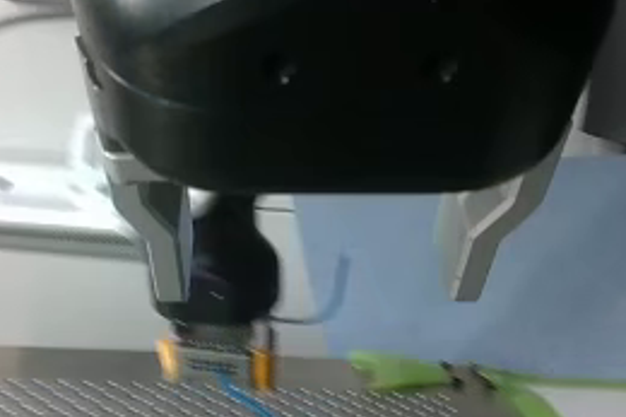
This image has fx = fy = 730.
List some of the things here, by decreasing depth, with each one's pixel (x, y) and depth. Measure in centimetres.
- gray cable: [333, 304]; 85.5 cm
- green tape: [381, 372]; 65.0 cm
- yellow connector: [167, 355]; 41.8 cm
- yellow connector: [261, 360]; 41.2 cm

